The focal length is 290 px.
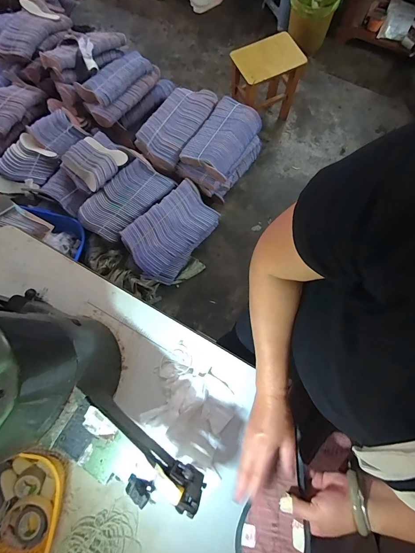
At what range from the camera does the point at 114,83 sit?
131.5 cm

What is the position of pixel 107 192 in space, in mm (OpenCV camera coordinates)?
(-449, -390, 1301)

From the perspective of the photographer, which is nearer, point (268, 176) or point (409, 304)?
point (409, 304)

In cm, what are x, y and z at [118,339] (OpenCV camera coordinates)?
(-19.9, 13.9, 69.1)

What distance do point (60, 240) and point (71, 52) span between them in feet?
3.153

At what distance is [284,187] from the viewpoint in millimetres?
1518

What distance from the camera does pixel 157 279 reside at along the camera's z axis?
1381 millimetres

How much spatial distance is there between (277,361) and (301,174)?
1.351 meters

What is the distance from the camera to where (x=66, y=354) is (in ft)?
1.573

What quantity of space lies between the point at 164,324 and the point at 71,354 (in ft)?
0.760

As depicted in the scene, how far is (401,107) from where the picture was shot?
4.950 feet

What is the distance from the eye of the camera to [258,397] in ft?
1.612

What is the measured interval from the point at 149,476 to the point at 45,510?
1.004 feet

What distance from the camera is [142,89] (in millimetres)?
1394

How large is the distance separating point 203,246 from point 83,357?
40.29 inches

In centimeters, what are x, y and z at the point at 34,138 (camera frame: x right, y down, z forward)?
(-82.9, -67.4, 137.1)

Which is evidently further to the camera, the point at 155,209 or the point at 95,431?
the point at 155,209

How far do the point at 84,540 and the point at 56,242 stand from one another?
114.8 cm

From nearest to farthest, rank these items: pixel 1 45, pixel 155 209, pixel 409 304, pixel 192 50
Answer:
pixel 409 304 < pixel 155 209 < pixel 1 45 < pixel 192 50

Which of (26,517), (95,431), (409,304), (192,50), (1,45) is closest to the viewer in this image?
(409,304)

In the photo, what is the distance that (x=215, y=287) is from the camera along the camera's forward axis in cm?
146.5

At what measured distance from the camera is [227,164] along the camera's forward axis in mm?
1260

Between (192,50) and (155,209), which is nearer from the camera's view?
(155,209)
